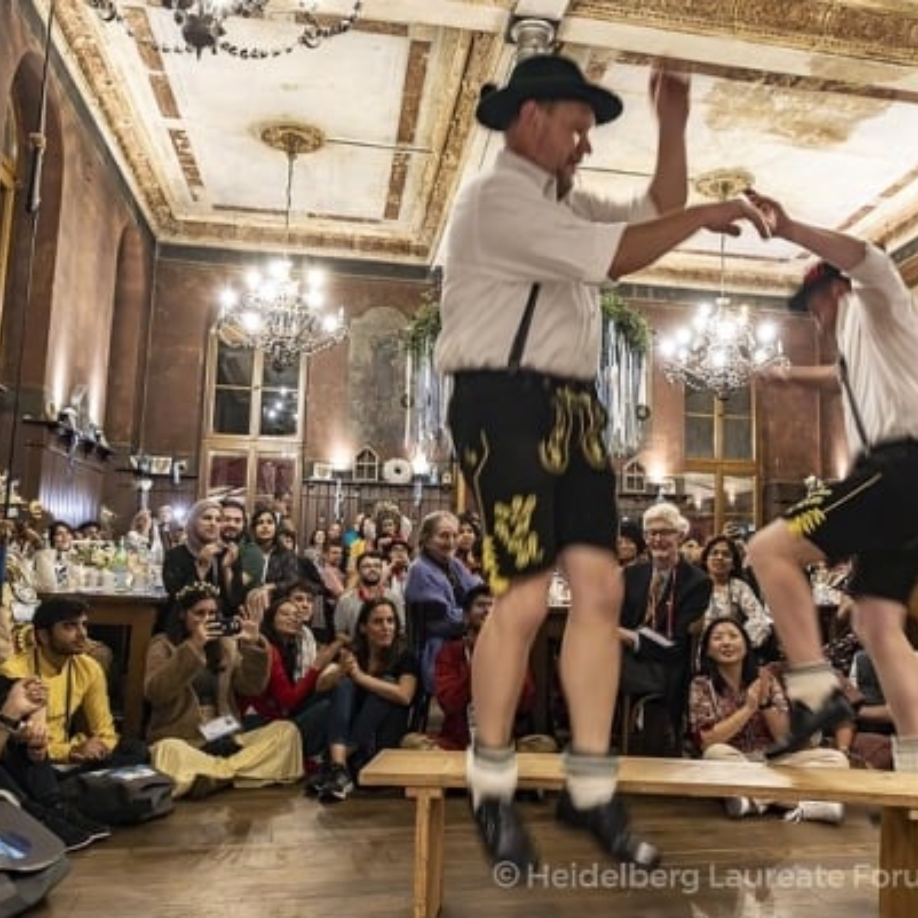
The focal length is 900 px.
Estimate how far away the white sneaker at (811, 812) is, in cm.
354.7
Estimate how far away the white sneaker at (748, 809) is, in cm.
360.0
